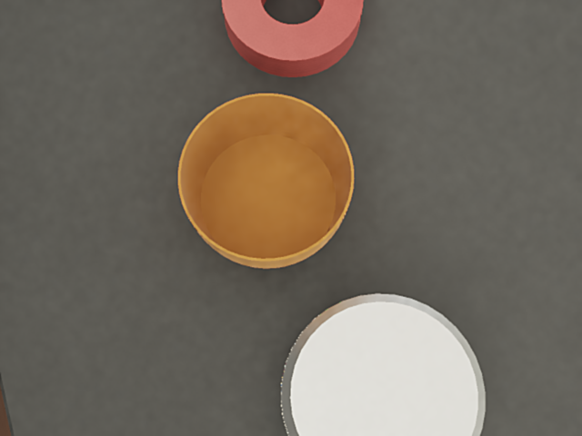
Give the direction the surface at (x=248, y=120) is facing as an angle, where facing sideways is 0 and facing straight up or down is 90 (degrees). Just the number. 8
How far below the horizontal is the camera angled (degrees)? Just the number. 76
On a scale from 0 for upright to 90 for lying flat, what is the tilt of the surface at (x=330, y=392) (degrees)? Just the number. 90
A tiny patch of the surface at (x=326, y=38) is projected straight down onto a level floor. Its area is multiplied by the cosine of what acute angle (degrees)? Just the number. 0
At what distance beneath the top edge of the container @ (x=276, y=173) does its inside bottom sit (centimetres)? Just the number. 3.7
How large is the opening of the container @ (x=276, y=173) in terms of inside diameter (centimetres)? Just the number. 7.4
